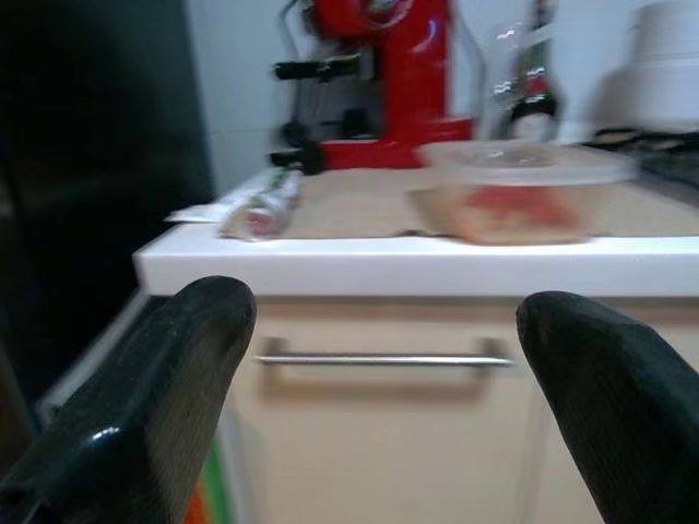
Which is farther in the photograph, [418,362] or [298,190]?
[298,190]

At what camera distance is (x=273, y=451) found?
44.9cm

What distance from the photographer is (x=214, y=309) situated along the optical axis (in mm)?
82

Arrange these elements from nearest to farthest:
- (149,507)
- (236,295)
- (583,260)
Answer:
1. (149,507)
2. (236,295)
3. (583,260)

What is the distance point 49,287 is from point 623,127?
818 millimetres

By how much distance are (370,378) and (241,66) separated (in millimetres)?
693

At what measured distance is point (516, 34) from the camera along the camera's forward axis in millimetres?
717

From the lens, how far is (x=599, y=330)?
77mm

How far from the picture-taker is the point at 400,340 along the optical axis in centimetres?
38.3

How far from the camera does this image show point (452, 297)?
0.368m

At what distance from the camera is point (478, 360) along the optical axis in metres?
0.373

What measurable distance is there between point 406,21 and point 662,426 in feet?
2.214

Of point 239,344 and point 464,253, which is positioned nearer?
point 239,344

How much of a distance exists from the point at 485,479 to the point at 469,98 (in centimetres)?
60.7

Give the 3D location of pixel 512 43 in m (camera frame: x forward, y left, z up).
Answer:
(0.723, -0.263, 0.358)

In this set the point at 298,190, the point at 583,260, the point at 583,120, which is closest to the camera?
the point at 583,260

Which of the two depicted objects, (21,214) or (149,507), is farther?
(21,214)

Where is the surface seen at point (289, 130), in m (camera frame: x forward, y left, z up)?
(0.751, 0.104, 0.222)

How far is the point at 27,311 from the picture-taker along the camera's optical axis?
0.413 m

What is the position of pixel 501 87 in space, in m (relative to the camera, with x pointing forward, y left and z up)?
(0.743, -0.251, 0.292)

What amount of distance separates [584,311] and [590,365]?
1.2cm

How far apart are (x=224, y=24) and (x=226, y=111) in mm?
155

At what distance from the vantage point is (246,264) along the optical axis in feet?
1.181
